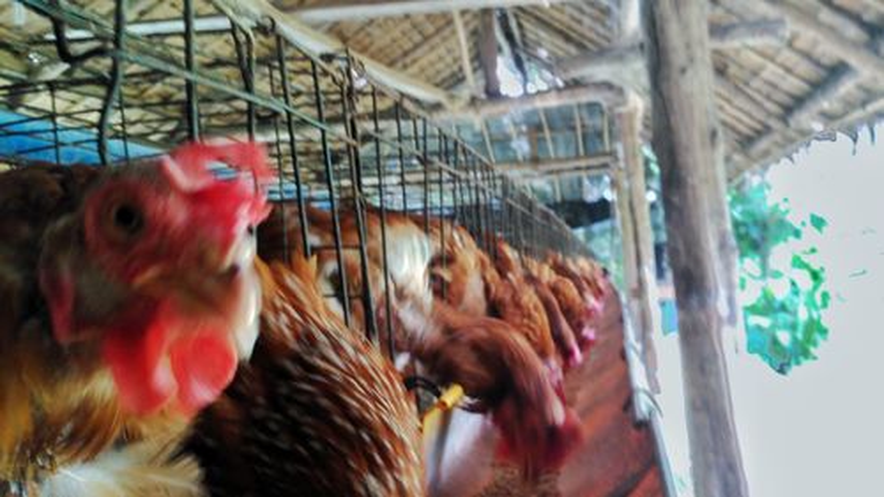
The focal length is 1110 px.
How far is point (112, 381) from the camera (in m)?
0.456
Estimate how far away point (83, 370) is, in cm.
45.2
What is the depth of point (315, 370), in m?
0.583
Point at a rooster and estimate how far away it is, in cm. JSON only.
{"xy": [480, 361], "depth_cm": 85.1}
